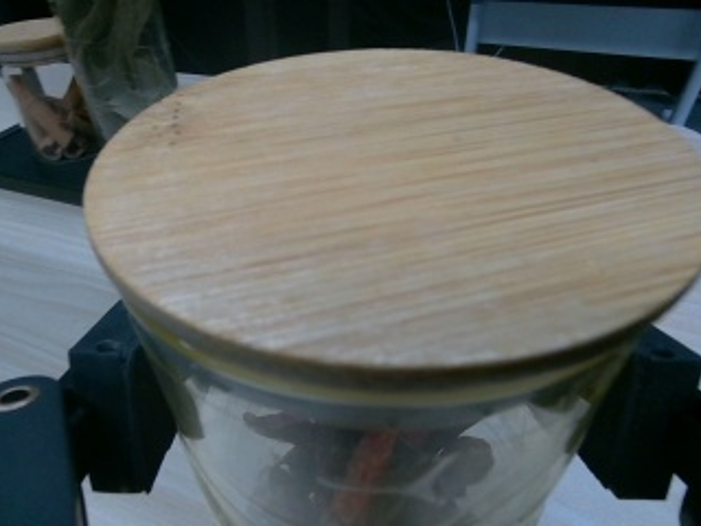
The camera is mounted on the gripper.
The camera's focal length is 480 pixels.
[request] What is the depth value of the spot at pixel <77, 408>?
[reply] Close to 0.068 meters.
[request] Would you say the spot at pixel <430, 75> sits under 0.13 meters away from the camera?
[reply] Yes.
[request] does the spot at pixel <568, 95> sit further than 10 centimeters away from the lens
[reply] No.
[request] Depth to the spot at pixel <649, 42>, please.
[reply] About 1.675 meters from the camera.
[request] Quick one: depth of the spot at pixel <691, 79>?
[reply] 1.662 meters or so.
